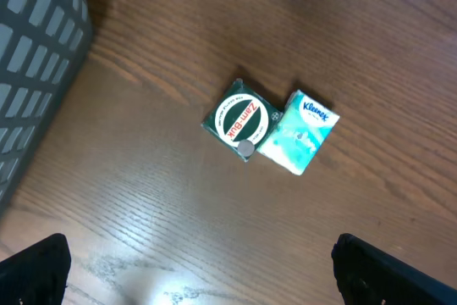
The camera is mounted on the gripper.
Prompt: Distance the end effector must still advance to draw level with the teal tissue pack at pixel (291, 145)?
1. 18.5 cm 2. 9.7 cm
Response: 1.

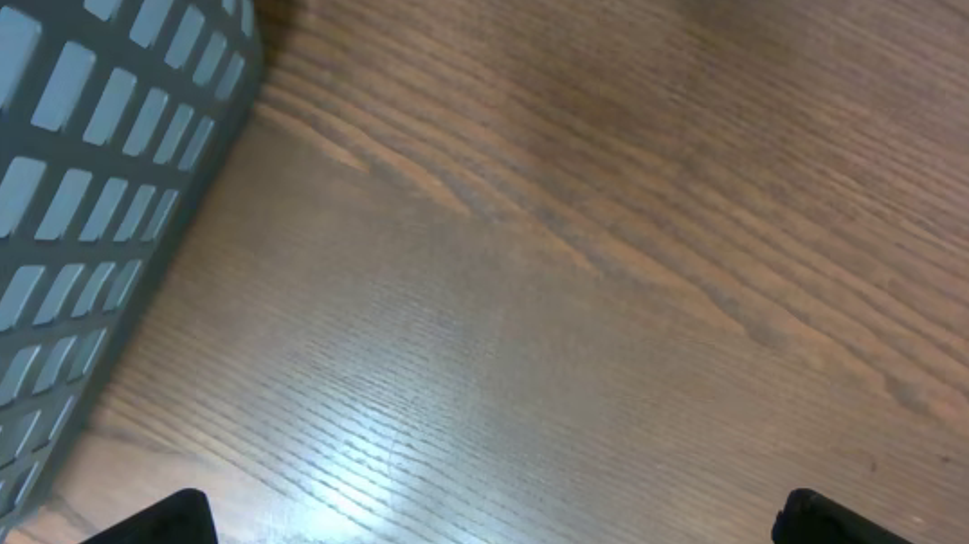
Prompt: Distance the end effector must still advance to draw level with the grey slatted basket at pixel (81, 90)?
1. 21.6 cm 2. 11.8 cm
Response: 2.

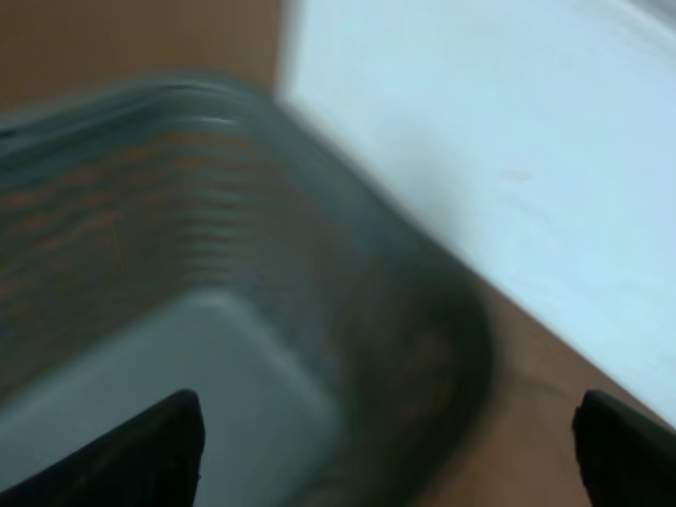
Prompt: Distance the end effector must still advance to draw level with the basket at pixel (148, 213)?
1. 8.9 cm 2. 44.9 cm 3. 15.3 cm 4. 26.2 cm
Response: 4.

